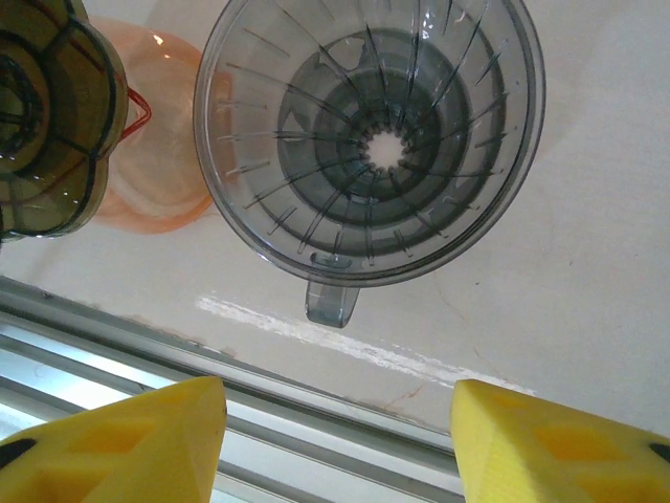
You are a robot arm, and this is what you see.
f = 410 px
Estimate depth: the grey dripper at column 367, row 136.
20.0 cm

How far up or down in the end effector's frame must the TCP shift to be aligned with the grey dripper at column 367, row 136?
up: 3.2 cm

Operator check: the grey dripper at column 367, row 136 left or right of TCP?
right

